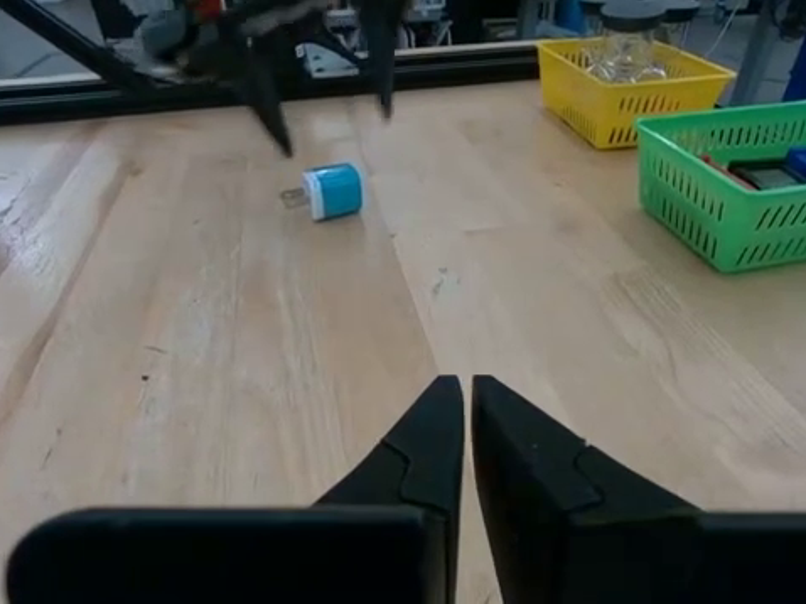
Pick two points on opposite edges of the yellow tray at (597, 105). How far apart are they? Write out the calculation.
True span ≈ 15.3 cm
Edges: (543, 93), (720, 93)
Apparent span = 720 − 543 = 177 px
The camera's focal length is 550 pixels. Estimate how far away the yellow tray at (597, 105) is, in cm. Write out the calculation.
Distance from the camera = focal length × true span ÷ apparent span = 550 × 15.3 ÷ 177 = 47.5 cm
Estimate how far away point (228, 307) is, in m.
0.295
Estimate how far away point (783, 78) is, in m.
2.825
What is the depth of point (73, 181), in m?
0.429
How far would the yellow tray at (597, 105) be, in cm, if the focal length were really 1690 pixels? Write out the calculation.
Distance from the camera = focal length × true span ÷ apparent span = 1690 × 15.3 ÷ 177 = 146.1 cm
